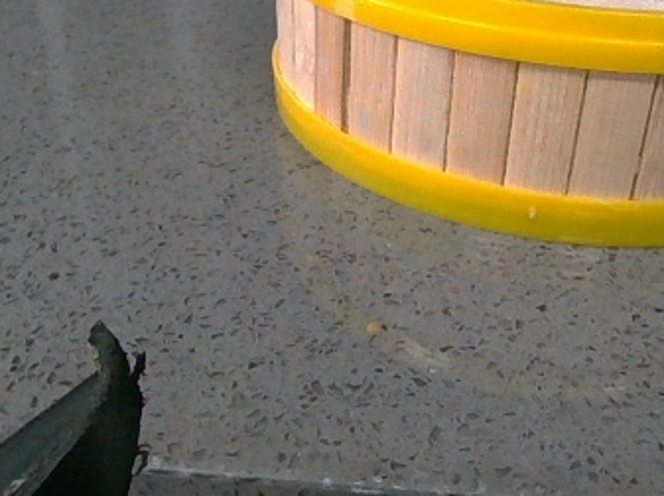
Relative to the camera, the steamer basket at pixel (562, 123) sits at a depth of 209 millimeters.
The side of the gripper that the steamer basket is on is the right.
